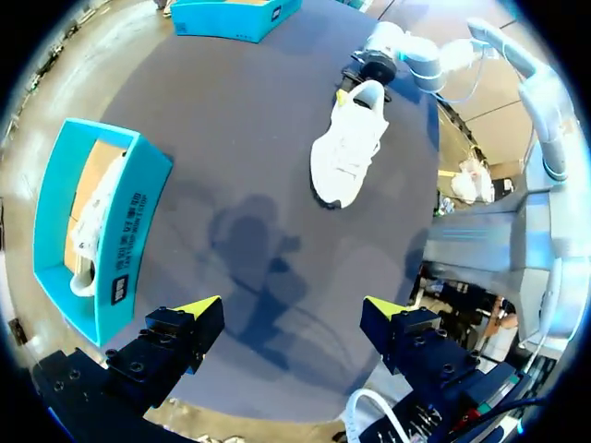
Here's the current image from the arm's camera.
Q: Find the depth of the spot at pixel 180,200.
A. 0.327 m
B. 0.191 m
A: A. 0.327 m
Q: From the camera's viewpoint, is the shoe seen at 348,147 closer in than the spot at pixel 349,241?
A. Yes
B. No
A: A. Yes
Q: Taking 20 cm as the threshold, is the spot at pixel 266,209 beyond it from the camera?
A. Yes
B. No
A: A. Yes
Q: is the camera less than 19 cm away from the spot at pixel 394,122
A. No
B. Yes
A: A. No
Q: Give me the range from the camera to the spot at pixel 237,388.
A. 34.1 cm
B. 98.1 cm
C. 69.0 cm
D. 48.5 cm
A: A. 34.1 cm
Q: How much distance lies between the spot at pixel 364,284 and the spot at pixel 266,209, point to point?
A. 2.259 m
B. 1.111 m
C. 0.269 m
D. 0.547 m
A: C. 0.269 m
